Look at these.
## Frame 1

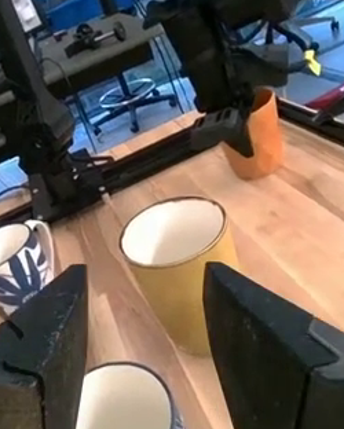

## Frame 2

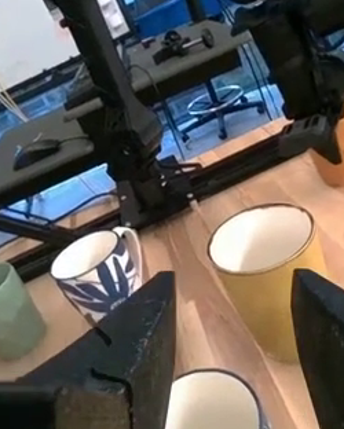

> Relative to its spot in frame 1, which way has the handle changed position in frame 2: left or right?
right
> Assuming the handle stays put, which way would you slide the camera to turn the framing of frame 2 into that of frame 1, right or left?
right
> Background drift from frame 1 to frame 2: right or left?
right
